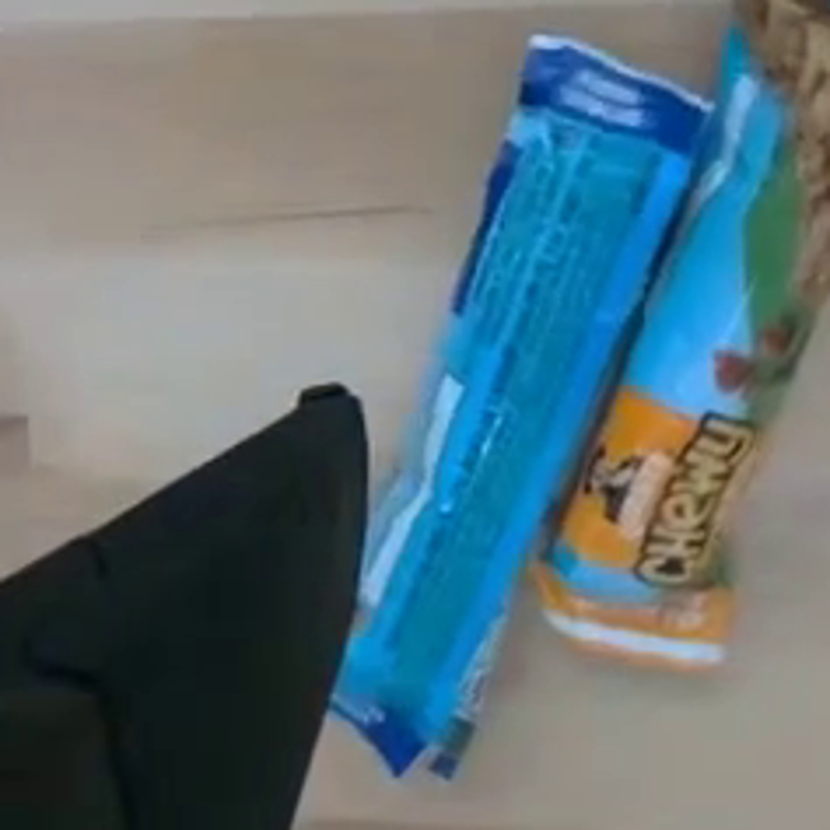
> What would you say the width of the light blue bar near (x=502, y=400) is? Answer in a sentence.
That'd be about 2.7 centimetres.
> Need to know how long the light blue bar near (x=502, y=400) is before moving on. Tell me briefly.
Approximately 13.6 centimetres.
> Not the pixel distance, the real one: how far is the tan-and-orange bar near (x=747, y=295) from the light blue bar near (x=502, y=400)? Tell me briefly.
Around 4.5 centimetres.
